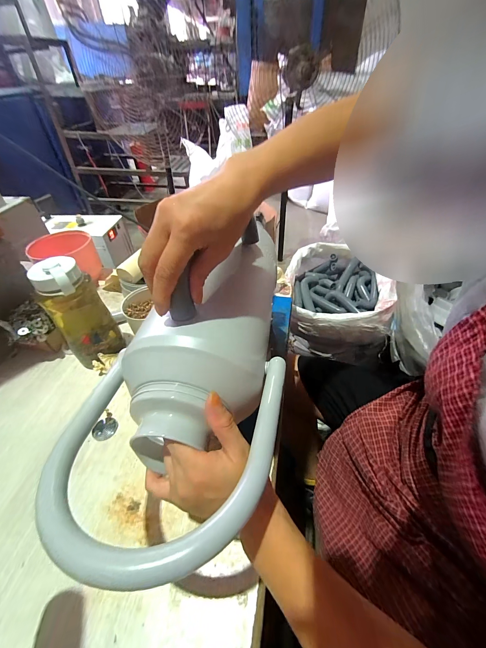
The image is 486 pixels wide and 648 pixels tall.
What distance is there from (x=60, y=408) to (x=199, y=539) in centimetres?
42.0

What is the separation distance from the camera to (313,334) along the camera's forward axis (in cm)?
77.5

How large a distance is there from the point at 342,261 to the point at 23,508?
3.258ft

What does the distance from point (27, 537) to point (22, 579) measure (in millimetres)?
42

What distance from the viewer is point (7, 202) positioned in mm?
1033

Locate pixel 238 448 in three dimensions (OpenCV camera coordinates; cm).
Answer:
(-0.4, 10.8, 23.5)

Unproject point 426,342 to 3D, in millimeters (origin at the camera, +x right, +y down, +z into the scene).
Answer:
(436, 43, 627)

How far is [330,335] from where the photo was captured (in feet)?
2.492

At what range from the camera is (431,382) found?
29.1 cm

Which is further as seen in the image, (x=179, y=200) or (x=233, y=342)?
(x=233, y=342)

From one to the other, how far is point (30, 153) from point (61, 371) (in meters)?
2.343

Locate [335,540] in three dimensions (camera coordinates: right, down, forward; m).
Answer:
(0.154, 0.357, 0.446)

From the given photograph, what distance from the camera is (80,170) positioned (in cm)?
227.9

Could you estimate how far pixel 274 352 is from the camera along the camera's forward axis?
526 millimetres

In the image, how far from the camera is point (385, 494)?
0.387 m

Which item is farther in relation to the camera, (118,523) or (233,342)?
(118,523)

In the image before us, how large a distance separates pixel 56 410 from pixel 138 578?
0.409 m

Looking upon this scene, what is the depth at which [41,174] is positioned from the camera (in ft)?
6.920

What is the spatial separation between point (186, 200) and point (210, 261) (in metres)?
0.055

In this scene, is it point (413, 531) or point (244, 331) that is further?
point (413, 531)

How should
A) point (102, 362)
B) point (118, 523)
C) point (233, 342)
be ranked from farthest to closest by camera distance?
point (102, 362)
point (118, 523)
point (233, 342)

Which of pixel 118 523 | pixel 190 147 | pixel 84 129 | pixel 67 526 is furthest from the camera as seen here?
pixel 84 129

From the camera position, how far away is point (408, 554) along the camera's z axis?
13.31 inches
